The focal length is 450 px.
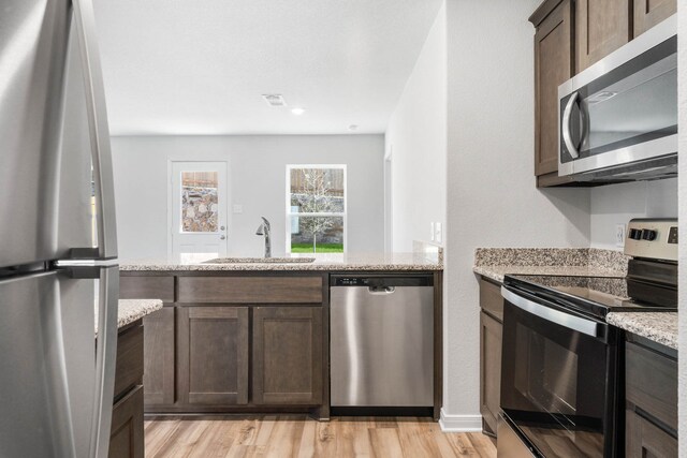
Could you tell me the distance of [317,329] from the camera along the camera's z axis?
2510 mm

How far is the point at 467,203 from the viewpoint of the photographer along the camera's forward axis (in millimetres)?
2396

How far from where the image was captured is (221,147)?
630cm

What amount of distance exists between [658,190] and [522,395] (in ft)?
3.37

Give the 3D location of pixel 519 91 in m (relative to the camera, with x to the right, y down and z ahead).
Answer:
(0.93, -0.73, 2.38)

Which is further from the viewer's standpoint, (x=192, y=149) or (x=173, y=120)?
(x=192, y=149)

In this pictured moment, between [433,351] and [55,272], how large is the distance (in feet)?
7.18

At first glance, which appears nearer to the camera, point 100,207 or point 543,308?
point 100,207

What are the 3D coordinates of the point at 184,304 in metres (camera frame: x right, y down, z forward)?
(-0.90, 0.42, 2.53)

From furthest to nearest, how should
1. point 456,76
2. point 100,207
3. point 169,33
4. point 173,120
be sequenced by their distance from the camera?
point 173,120
point 169,33
point 456,76
point 100,207

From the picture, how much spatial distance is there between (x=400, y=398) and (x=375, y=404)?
148 millimetres

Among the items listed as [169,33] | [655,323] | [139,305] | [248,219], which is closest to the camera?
[655,323]

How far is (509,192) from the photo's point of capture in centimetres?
239

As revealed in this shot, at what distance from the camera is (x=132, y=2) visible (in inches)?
97.7

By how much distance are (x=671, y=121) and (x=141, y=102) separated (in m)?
4.48

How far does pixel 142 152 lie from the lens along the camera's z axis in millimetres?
6348

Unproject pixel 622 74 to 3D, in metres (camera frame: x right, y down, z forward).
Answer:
(0.95, -0.53, 1.53)

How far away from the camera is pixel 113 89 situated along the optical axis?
4055 millimetres

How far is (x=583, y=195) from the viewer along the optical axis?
2.38 meters

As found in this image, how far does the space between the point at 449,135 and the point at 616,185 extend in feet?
2.74

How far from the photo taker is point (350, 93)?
13.9 feet

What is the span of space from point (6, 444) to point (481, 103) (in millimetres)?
2370

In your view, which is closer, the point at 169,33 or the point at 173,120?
the point at 169,33
